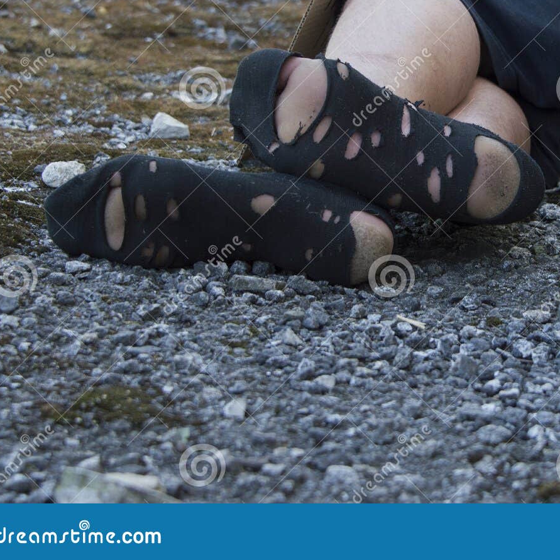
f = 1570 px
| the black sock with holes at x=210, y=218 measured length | 25.3 centimeters |
